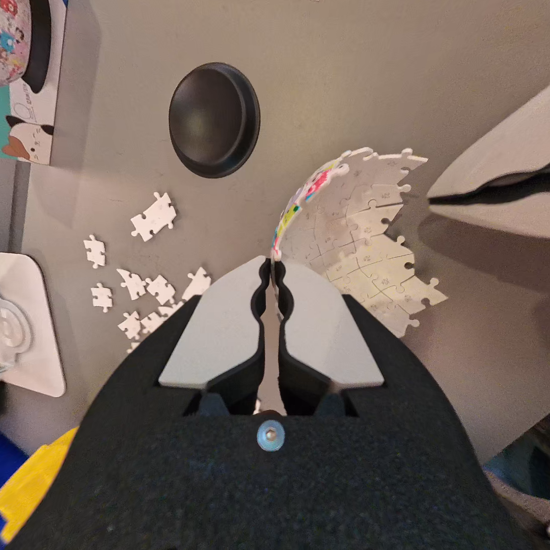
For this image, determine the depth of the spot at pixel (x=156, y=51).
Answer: 20.9cm
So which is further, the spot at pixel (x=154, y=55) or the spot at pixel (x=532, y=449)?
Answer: The spot at pixel (x=532, y=449)
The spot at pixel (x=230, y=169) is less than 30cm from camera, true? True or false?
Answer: True
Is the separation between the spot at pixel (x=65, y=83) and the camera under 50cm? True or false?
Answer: True
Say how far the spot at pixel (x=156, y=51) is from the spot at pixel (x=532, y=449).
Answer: 55.1cm
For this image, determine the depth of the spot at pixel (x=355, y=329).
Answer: 7.9cm
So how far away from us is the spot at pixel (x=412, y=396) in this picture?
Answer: 6.0cm
